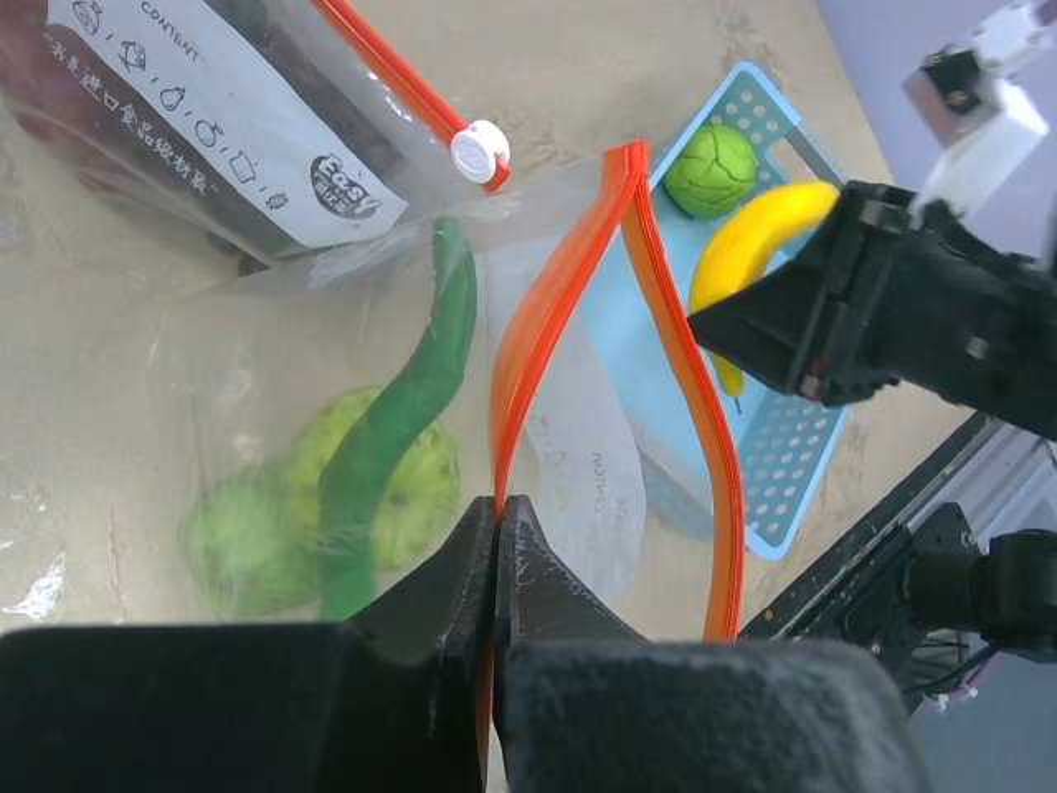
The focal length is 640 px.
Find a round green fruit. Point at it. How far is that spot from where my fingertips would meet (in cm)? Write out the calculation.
Where the fingertips would meet: at (501, 510), depth: about 14.8 cm
Round green fruit: at (710, 177), depth: about 46.3 cm
Ahead = object depth - fingertip depth = 46.3 - 14.8 = 31.5 cm
Right of the fingertips: about 13.4 cm
Down from the fingertips: about -18.7 cm
Distance = sqrt(ahead^2 + right^2 + down^2) = sqrt(31.5^2 + 13.4^2 + (-18.7)^2) = 39.0 cm
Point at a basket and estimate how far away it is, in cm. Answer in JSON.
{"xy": [786, 436], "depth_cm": 45.4}
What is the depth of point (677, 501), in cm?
42.5
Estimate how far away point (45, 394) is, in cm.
30.5
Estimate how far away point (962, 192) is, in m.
0.264
